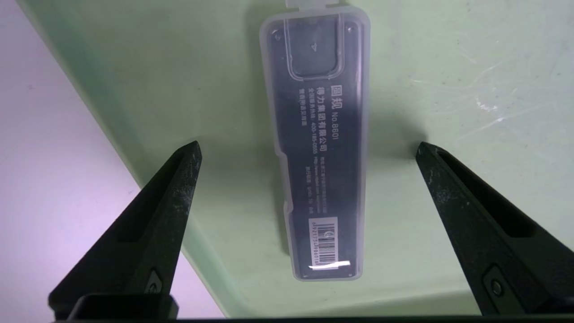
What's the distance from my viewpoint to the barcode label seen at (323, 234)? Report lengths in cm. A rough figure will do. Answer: 13 centimeters
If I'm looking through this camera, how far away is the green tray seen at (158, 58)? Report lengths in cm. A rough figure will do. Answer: 11 centimeters
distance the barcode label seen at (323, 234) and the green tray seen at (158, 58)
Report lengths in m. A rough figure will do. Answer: 0.10 meters
